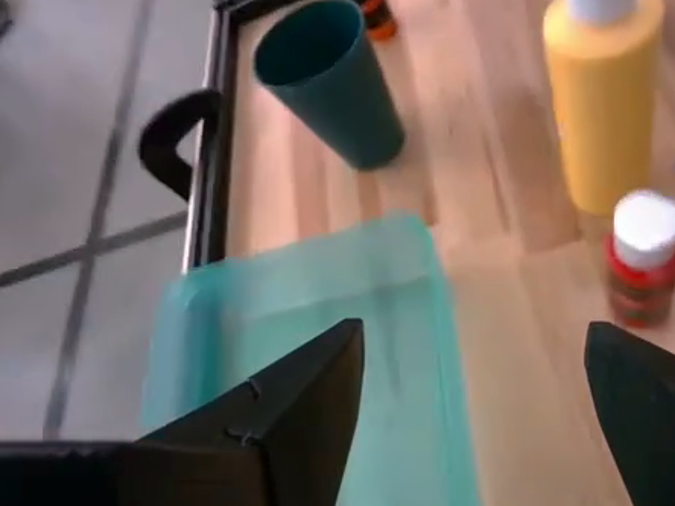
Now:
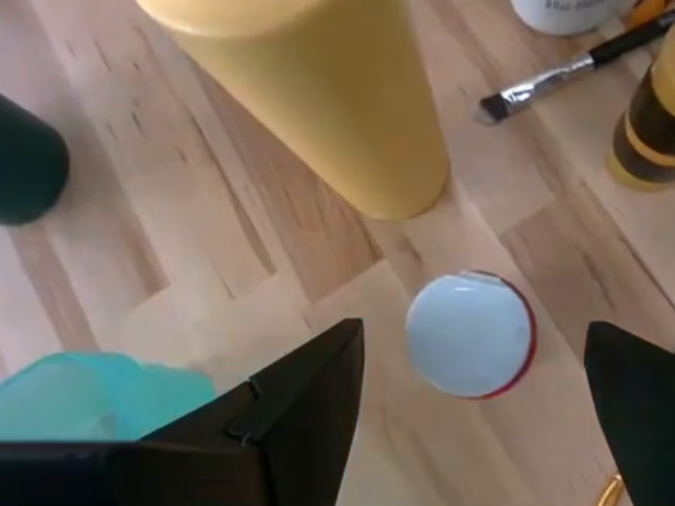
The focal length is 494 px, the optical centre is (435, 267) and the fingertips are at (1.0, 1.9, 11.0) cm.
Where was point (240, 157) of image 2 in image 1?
[507, 162]
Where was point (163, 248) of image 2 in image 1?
[443, 202]
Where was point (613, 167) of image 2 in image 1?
out of view
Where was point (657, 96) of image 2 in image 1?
out of view
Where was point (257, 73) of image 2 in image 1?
[578, 84]
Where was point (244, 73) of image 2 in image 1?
[572, 82]
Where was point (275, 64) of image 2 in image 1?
[588, 81]
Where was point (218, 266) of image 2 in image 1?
[473, 220]
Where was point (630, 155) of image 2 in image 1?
out of view
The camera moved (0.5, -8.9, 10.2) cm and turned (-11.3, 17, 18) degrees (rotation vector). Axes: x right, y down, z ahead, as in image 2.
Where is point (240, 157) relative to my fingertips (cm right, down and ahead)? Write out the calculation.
Same point in image 1: (507, 162)
Lens distortion: small
Corrected for the turn = (507, 162) rotated by (11.3, -17, -18) degrees = (306, 58)
Disparity in y = 58 - 157 = -99 px
Pixels from centre = 58 - 267 = -209 px
Depth = (focal length * move down - pixels from centre * move ahead) / disparity = (494 * (-8.9) - (-209) * 10.2) / (-99) = (-4396.6 - (-2131.8)) / (-99) = -2264.8 / (-99) = 22.9 cm
Right of the camera = (x - centre x) * depth / focal length = (240 - 435) * 22.9 / 494 = -9.0 cm
Down from the camera = (y - centre y) * depth / focal length = (157 - 267) * 22.9 / 494 = -5.1 cm
Offset = (right, down, depth) - fingertips = (-9.0, -5.1, 22.9) - (1.0, 1.9, 11.0) = (-10.0, -7.0, 11.9) cm
Between the fingers? no
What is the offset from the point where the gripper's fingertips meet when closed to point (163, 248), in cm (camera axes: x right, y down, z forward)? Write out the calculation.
Same point in image 1: (443, 202)
Lens distortion: small
Corrected for the turn = (443, 202) rotated by (11.3, -17, -18) degrees = (252, 119)
Disparity in y = 119 - 248 = -129 px
Pixels from centre = 119 - 267 = -148 px
Depth = (focal length * move down - pixels from centre * move ahead) / disparity = (494 * (-8.9) - (-148) * 10.2) / (-129) = (-4396.6 - (-1509.6)) / (-129) = -2887 / (-129) = 22.4 cm
Right of the camera = (x - centre x) * depth / focal length = (163 - 435) * 22.4 / 494 = -12.3 cm
Down from the camera = (y - centre y) * depth / focal length = (248 - 267) * 22.4 / 494 = -0.9 cm
Offset = (right, down, depth) - fingertips = (-12.3, -0.9, 22.4) - (1.0, 1.9, 11.0) = (-13.3, -2.8, 11.4) cm
Between the fingers? no
